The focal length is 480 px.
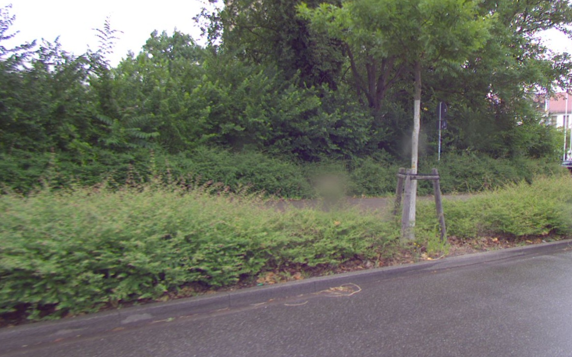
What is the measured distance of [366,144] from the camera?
16.4 metres

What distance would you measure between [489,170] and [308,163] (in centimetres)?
723

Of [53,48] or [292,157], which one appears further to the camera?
[292,157]

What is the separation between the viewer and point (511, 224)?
7.83m

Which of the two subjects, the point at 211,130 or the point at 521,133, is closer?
the point at 211,130

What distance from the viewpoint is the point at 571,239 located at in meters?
8.14

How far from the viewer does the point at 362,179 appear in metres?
14.1

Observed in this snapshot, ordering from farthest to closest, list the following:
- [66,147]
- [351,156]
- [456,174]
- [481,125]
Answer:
[481,125] → [456,174] → [351,156] → [66,147]

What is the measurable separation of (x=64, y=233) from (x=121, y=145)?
6.76 meters

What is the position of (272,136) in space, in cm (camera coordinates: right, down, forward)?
(-33, -112, 1333)

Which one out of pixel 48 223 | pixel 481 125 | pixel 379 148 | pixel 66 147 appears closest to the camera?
pixel 48 223

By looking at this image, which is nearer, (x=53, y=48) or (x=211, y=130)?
(x=53, y=48)

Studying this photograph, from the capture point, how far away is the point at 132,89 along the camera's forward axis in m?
11.6

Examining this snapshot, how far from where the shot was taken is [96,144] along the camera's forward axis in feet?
35.6

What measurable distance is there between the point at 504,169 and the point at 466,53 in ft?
40.9

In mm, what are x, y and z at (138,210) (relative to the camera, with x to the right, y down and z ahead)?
(-1437, 297, 4967)

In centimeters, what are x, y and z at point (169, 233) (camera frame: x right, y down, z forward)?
(-115, 53, 500)

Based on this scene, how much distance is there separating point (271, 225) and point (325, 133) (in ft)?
29.0

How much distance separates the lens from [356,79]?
20385 millimetres

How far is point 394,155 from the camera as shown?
663 inches

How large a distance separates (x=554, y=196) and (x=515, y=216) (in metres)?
1.72

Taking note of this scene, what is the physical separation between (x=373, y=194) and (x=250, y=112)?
426 cm

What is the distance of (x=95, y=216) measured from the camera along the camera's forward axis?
15.9 ft
